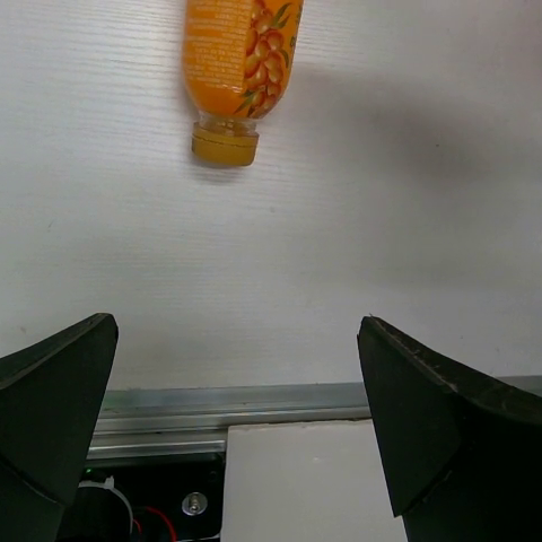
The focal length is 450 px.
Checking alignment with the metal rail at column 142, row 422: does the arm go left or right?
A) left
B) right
A
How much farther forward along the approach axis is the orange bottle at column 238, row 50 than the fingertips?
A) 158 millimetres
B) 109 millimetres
A
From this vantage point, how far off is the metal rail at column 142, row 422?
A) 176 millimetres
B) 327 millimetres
B
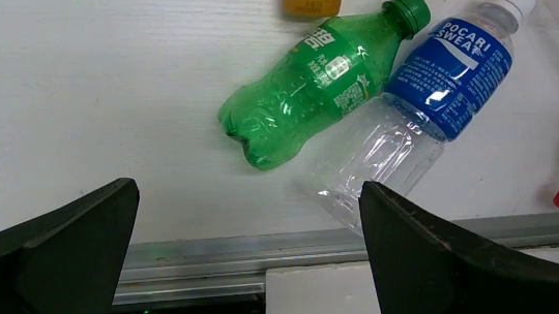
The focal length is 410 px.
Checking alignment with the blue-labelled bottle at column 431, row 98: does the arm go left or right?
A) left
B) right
B
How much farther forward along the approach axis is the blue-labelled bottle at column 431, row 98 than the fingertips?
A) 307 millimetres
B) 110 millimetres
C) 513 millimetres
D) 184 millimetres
B
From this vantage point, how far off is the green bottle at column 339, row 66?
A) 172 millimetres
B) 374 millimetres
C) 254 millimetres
C
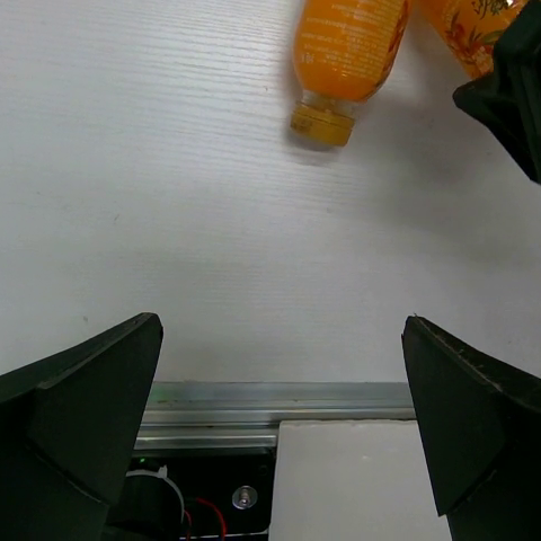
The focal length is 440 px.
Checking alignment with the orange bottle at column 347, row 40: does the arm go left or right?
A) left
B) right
B
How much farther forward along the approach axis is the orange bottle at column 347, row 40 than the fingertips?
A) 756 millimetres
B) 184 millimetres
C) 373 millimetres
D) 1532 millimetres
B
